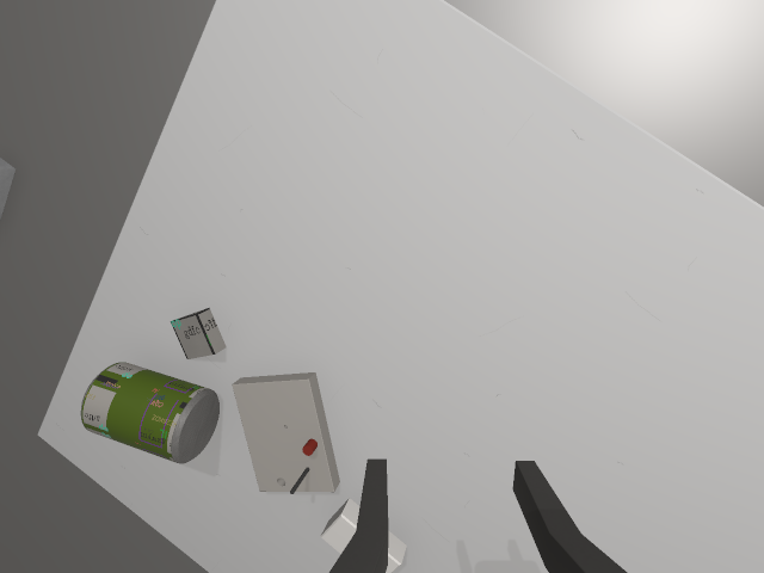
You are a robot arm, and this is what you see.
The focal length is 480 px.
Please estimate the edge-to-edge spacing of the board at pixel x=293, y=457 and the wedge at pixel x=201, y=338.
0.035 metres

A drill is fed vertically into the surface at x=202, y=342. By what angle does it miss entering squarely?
20 degrees

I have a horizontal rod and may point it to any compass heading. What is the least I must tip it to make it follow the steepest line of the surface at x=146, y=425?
17 degrees

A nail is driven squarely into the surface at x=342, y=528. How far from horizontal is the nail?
89 degrees

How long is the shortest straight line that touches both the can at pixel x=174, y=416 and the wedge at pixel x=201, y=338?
0.021 metres

